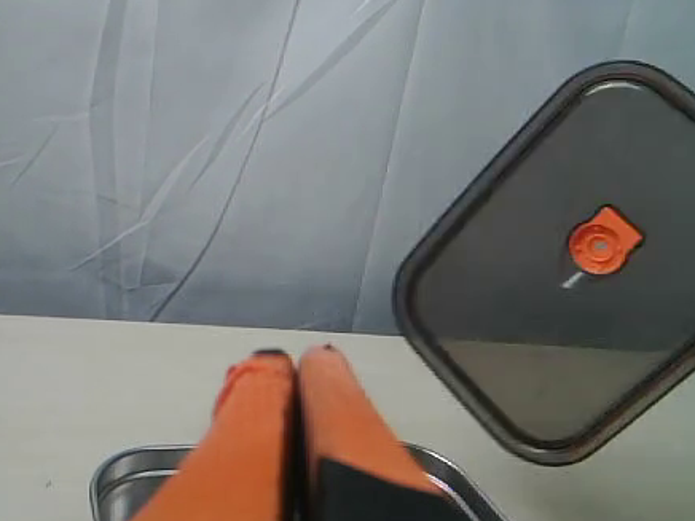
How far is the surface at column 455, row 191 from me, looking through this camera? I need it in centimeters.
89.4
How far is the surface at column 514, row 24 from me, looking through this camera? I need it in centimeters.
83.3
How far is the surface at column 679, row 400 from me, looking through this camera? I need it in centimeters.
86.6
How far is the surface at column 338, row 416 from me, looking through this camera? I need it in centimeters.
9.5
How far is the surface at column 236, row 405 from me, looking through this camera? I need it in centimeters.
9.4
How far is the surface at column 369, row 376 from me, looking through this camera? I need it in centimeters.
74.2
the depth at the surface at column 652, row 501? I need it in centimeters.
65.3
what is distance between the surface at column 455, row 191 and the surface at column 236, row 405
I need it in centimeters.
81.6
